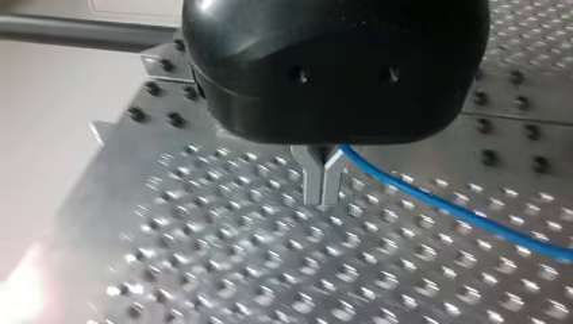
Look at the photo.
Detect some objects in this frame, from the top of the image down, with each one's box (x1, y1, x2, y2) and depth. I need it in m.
1. black screw: [159, 59, 176, 72]; 0.332 m
2. black screw: [509, 70, 524, 85]; 0.318 m
3. black screw: [145, 81, 161, 96]; 0.315 m
4. black screw: [182, 86, 197, 100]; 0.312 m
5. black screw: [473, 90, 489, 107]; 0.300 m
6. black screw: [515, 96, 530, 111]; 0.298 m
7. black screw: [127, 107, 146, 123]; 0.296 m
8. black screw: [168, 112, 185, 128]; 0.293 m
9. black screw: [474, 119, 493, 134]; 0.283 m
10. black screw: [524, 124, 541, 140]; 0.278 m
11. black screw: [481, 150, 499, 166]; 0.263 m
12. black screw: [532, 157, 550, 173]; 0.260 m

